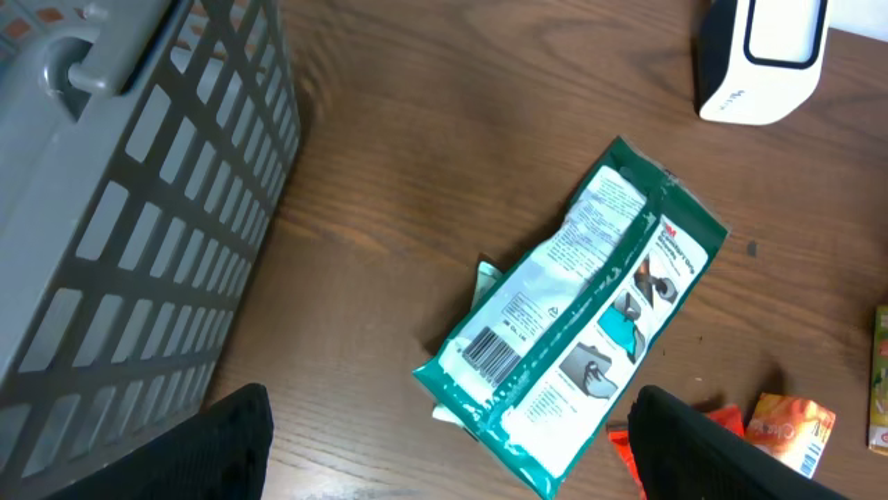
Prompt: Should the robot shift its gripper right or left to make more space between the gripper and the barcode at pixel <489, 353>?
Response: left

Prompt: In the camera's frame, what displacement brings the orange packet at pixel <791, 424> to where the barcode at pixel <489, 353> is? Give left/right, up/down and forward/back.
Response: 23.9 cm to the left, then 5.9 cm up, then 1.2 cm back

